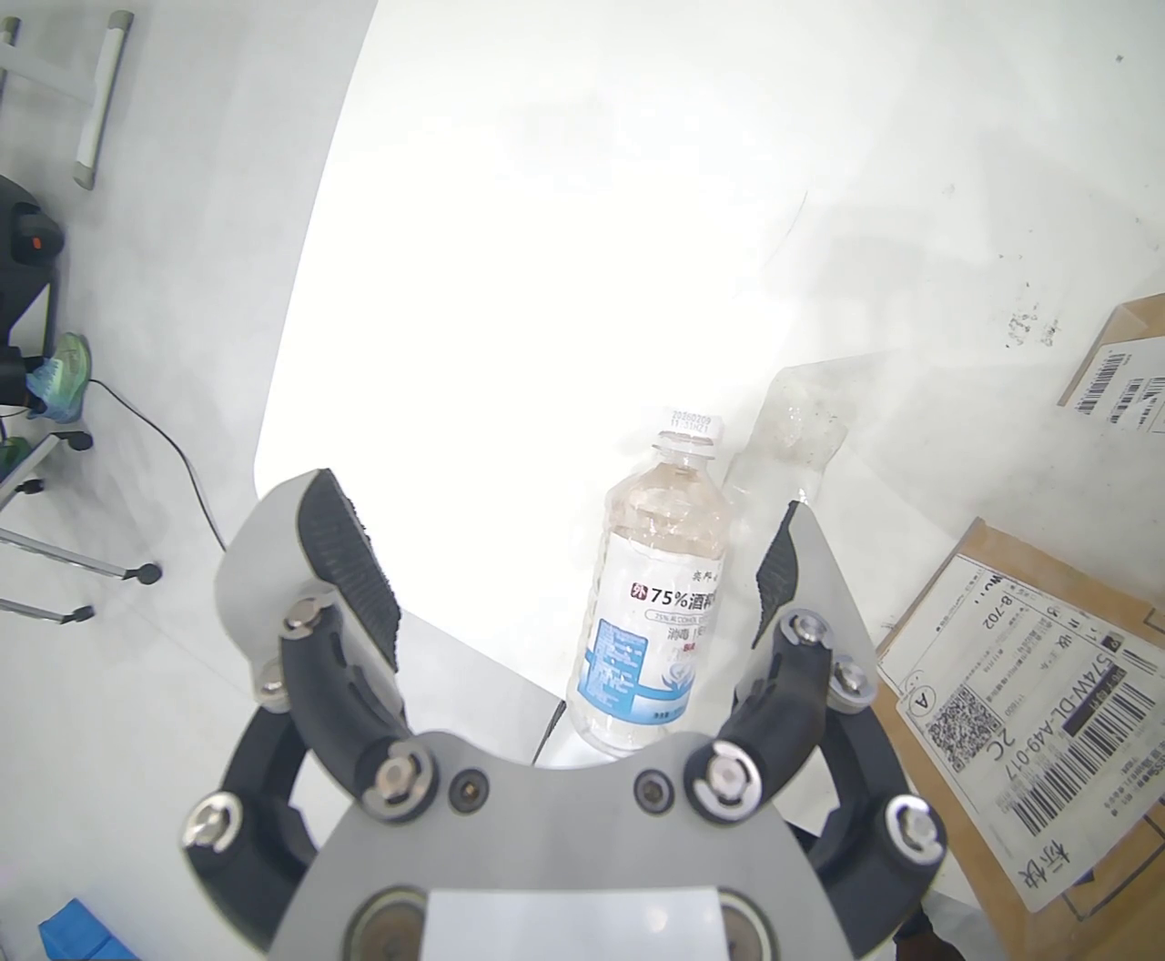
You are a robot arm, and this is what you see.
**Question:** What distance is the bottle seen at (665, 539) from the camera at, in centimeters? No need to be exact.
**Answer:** 20 cm.

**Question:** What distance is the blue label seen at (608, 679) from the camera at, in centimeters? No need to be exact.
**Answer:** 21 cm.

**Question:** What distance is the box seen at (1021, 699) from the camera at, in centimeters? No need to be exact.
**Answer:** 15 cm.

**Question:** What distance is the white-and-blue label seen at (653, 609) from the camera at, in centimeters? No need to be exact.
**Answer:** 20 cm.

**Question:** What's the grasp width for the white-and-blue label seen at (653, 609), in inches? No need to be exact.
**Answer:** 2 in.

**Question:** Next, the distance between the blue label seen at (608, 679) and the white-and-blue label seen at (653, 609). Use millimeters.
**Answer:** 45 mm.

